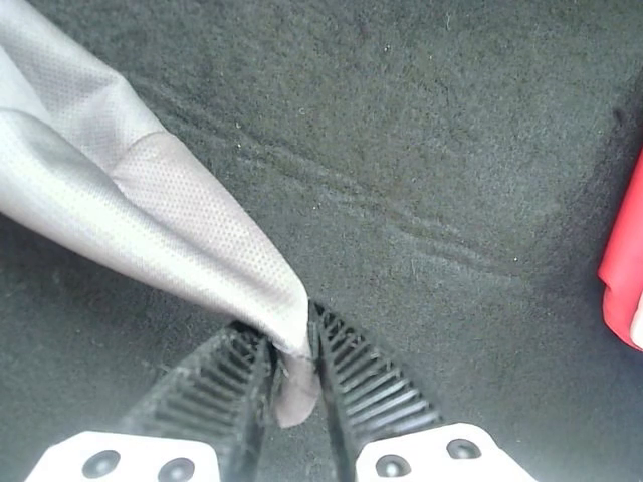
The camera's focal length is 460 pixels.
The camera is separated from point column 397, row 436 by 82 millimeters.
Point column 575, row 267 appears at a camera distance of 199 millimeters.
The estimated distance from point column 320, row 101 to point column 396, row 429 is 130 millimeters.
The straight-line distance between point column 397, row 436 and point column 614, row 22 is 205 millimeters.
